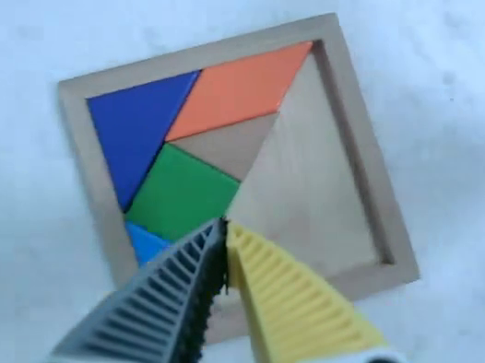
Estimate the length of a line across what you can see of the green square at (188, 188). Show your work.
Physical size ≈ 3.5 cm
Edges: (162, 238), (203, 161)
Size in pixels = √((203 − 162)² + (238 − 161)²) = 87 px
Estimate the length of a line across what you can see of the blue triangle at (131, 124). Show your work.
Physical size ≈ 3.4 cm
Edges: (88, 102), (163, 141)
Size in pixels = √((163 − 88)² + (141 − 102)²) = 85 px
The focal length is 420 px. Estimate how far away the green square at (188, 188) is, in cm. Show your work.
Depth = focal length × physical size ÷ size in pixels = 420 × 3.5 ÷ 87 = 16.9 cm
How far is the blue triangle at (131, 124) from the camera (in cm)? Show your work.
Depth = focal length × physical size ÷ size in pixels = 420 × 3.4 ÷ 85 = 16.8 cm
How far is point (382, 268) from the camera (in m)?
0.18
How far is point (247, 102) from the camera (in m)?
0.17
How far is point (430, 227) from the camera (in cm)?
18.8
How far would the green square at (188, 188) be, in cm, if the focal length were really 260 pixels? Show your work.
Depth = focal length × physical size ÷ size in pixels = 260 × 3.5 ÷ 87 = 10.5 cm
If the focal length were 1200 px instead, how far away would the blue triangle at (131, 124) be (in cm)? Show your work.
Depth = focal length × physical size ÷ size in pixels = 1200 × 3.4 ÷ 85 = 48.0 cm
